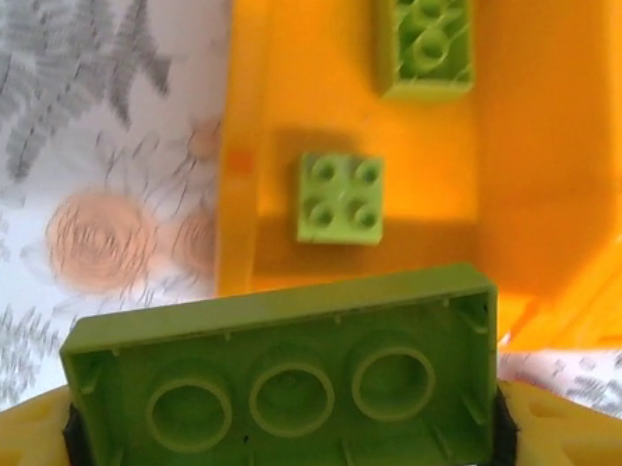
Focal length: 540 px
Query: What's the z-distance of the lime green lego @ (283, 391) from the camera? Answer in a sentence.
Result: The lime green lego @ (283, 391) lies at roughly 0.087 m from the camera.
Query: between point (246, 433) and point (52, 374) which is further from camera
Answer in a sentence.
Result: For point (246, 433) versus point (52, 374), the deeper object is point (52, 374).
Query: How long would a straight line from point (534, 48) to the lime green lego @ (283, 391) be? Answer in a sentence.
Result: Taking depth into account, point (534, 48) and the lime green lego @ (283, 391) are 0.158 m apart.
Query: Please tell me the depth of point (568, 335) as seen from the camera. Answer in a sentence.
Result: In camera coordinates, point (568, 335) has a depth of 0.197 m.
